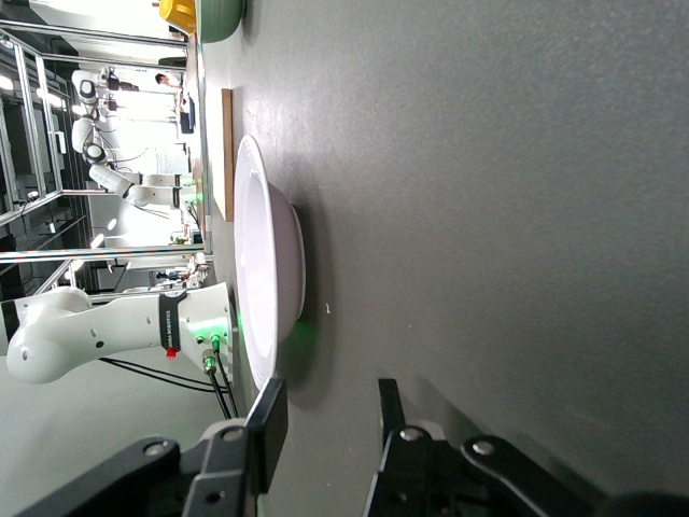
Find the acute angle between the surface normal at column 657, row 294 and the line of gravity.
Approximately 0 deg.
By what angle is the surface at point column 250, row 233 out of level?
Approximately 27 deg.
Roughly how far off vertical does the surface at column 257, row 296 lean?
Approximately 67 deg.
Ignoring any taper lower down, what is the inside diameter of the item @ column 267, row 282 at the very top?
Approximately 19.8 cm.
